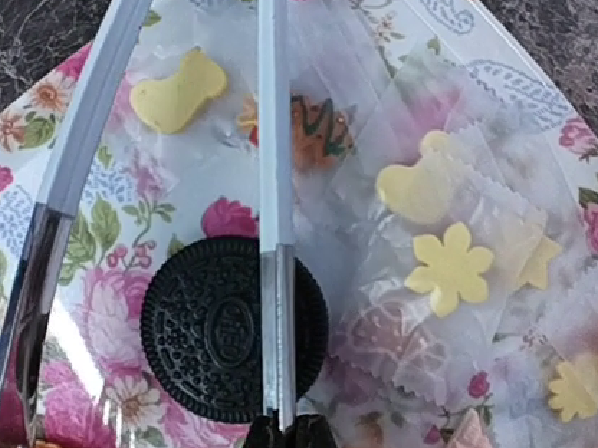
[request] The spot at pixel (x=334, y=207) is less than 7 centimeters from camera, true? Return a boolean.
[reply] false
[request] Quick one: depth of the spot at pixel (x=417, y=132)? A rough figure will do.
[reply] 13 centimeters
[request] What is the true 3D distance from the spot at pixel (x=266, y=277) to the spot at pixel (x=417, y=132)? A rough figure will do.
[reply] 6 centimeters
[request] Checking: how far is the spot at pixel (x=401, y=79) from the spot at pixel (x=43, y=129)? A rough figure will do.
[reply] 11 centimeters
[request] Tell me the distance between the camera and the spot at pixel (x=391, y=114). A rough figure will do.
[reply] 13 centimeters
